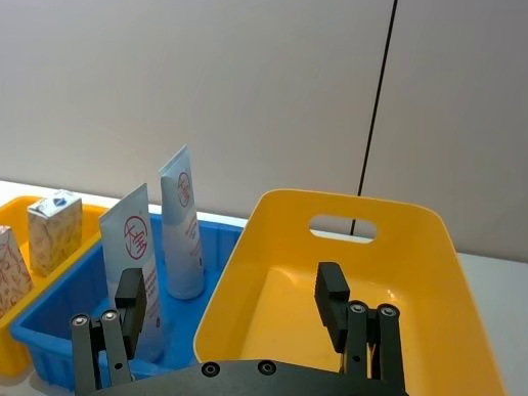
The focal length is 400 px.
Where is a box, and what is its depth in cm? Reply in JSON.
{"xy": [54, 216], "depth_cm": 43.5}
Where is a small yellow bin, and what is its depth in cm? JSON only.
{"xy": [261, 314], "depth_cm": 43.0}
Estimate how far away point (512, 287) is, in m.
0.48
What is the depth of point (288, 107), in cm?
50.9
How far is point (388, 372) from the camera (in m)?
0.13
